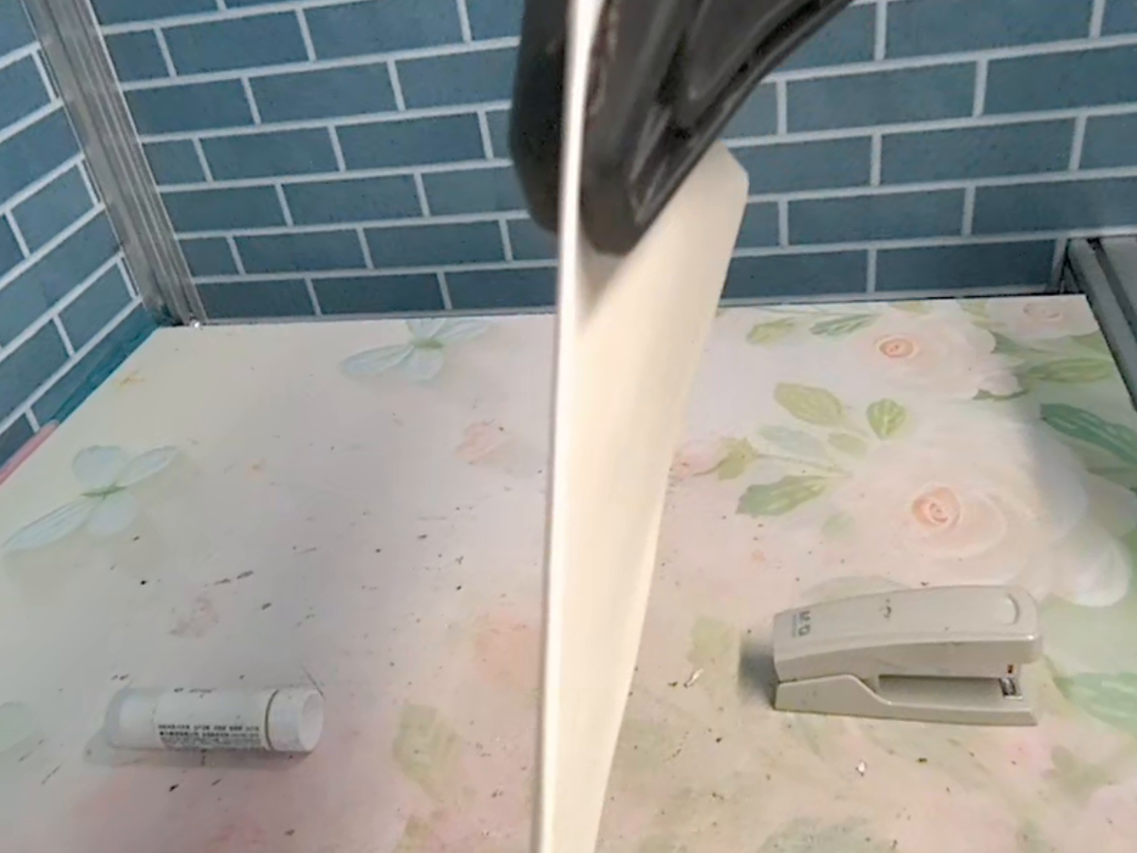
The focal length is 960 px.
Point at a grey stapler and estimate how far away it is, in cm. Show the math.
Location: (925, 651)
Opposite edges: (906, 590), (906, 718)
Span in the image = 718 - 590 = 128 px
Real span ~ 5.0 cm
Depth = focal length * real span / span in the image = 960 * 5.0 / 128 = 37.5 cm
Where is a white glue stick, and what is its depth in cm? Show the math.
Location: (150, 717)
Opposite edges: (106, 719), (322, 719)
Span in the image = 322 - 106 = 216 px
Real span ~ 10.3 cm
Depth = focal length * real span / span in the image = 960 * 10.3 / 216 = 45.8 cm
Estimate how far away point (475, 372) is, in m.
0.67
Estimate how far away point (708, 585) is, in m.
0.48
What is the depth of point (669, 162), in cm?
9.4
